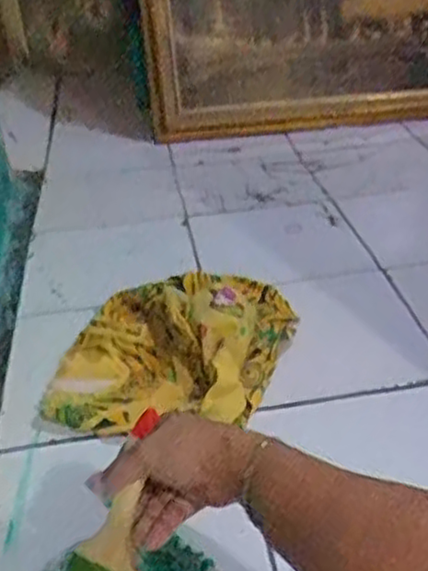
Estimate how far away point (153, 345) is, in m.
0.951
